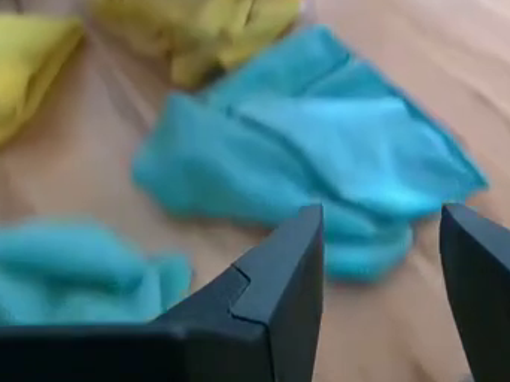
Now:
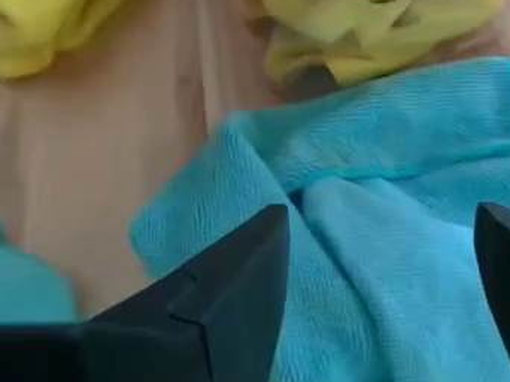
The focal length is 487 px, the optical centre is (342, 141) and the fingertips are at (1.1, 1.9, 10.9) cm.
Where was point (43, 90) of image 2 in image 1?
[16, 150]
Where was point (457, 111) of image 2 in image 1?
[302, 57]
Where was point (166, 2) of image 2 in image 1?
[87, 72]
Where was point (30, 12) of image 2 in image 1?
[4, 87]
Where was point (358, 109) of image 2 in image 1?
[245, 72]
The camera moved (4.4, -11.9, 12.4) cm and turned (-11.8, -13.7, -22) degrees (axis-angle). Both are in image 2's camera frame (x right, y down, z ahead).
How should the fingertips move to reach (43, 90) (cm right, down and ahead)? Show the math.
Same point in image 1: (16, 150)
Lens distortion: small
Without the rotation = (16, 150) rotated by (11.8, 13.7, 22) degrees = (189, -38)
Disparity in x = 189 - 43 = 146 px
Pixels from centre = 189 - 342 = -153 px
Depth = (focal length * move right - pixels from centre * move ahead) / disparity = (487 * 4.4 - (-153) * 12.4) / 146 = (2142.8 - (-1897.2)) / 146 = 4040 / 146 = 27.7 cm
Right of the camera ~ -17.2 cm
Down from the camera ~ -2.9 cm
From the fingertips = (right, down, depth) - fingertips = (-17.2, -2.9, 27.7) - (1.1, 1.9, 10.9) = (-18.3, -4.8, 16.8) cm
Would the fingertips close on that exact spot? no
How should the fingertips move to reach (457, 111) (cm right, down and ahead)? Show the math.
Same point in image 1: (302, 57)
Lens distortion: small
Without the rotation = (302, 57) rotated by (11.8, 13.7, 22) degrees = (476, -39)
Disparity in y = -39 - 111 = -150 px
Pixels from centre = -39 - 141 = -180 px
Depth = (focal length * move down - pixels from centre * move ahead) / disparity = (487 * (-11.9) - (-180) * 12.4) / (-150) = (-5795.3 - (-2232)) / (-150) = -3563.3 / (-150) = 23.8 cm
Right of the camera = (x - centre x) * depth / focal length = (457 - 342) * 23.8 / 487 = 5.6 cm
Down from the camera = (y - centre y) * depth / focal length = (111 - 141) * 23.8 / 487 = -1.5 cm
From the fingertips = (right, down, depth) - fingertips = (5.6, -1.5, 23.8) - (1.1, 1.9, 10.9) = (4.5, -3.4, 12.9) cm
Would the fingertips close on that exact spot? no
